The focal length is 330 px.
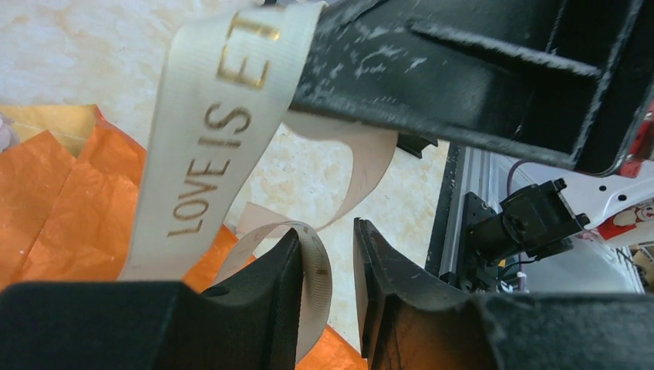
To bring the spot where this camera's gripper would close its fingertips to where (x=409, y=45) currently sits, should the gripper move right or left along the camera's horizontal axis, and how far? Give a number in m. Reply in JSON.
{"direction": "right", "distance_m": 0.018}

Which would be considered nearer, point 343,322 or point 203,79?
point 203,79

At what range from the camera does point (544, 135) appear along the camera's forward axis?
0.286ft

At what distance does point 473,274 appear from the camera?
46.3 cm

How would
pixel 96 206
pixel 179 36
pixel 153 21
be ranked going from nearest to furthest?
pixel 179 36 → pixel 96 206 → pixel 153 21

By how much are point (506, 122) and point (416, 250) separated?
1.224ft

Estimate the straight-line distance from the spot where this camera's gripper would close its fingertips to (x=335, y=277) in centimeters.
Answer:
21.9

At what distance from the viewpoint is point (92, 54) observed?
325 millimetres

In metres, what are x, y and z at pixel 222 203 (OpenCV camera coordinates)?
(-0.029, 0.005, 0.089)

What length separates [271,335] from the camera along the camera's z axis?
7.1 cm

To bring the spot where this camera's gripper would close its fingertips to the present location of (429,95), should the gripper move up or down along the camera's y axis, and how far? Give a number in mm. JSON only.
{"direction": "up", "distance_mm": 41}

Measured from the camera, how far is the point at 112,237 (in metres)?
0.227

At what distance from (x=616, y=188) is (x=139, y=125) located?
499mm

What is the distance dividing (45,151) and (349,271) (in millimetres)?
281

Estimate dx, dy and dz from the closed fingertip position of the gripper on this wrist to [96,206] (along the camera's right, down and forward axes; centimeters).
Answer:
(-16.1, -0.5, 7.5)

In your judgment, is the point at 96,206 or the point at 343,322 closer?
the point at 96,206

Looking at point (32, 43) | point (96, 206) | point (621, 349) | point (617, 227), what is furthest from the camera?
point (617, 227)

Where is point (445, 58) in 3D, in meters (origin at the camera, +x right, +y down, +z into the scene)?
(0.027, -0.031, 0.080)

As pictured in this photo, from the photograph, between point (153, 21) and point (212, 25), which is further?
point (153, 21)

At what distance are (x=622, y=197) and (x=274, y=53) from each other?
43.9 centimetres

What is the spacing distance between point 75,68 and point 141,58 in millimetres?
63

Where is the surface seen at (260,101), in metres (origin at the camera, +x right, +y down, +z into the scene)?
(-0.015, -0.018, 0.070)

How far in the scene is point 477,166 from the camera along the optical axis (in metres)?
0.647

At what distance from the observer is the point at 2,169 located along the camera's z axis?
19.1cm

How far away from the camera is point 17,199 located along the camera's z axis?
0.635 feet

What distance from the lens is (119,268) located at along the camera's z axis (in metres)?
0.224
